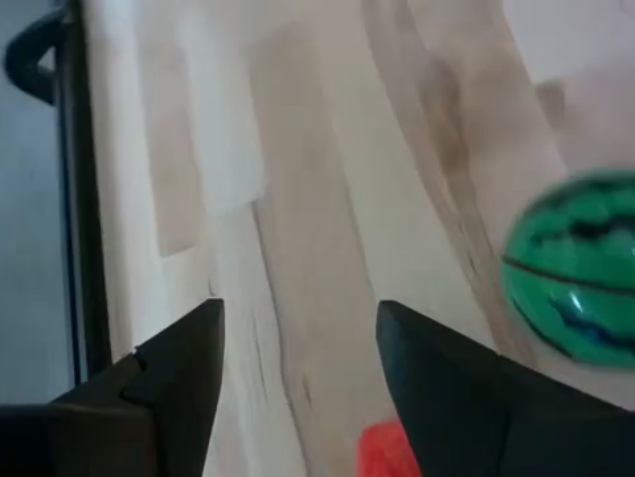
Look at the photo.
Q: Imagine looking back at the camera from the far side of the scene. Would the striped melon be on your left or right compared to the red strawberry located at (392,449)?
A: left
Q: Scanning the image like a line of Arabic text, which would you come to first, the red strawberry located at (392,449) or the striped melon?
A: the striped melon
